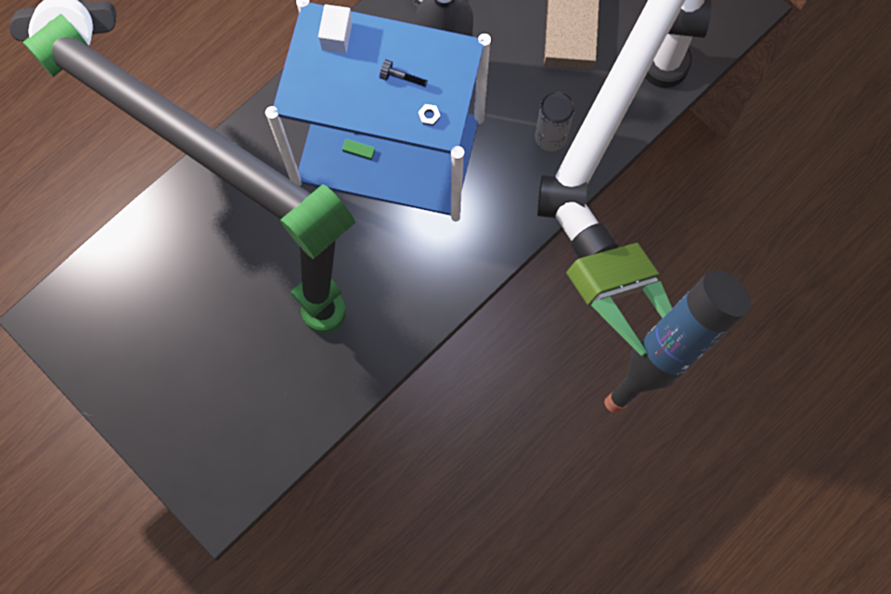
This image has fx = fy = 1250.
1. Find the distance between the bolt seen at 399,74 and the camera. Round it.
~1.8 m
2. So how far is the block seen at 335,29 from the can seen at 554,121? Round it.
~0.4 m
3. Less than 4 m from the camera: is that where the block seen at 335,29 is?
Yes
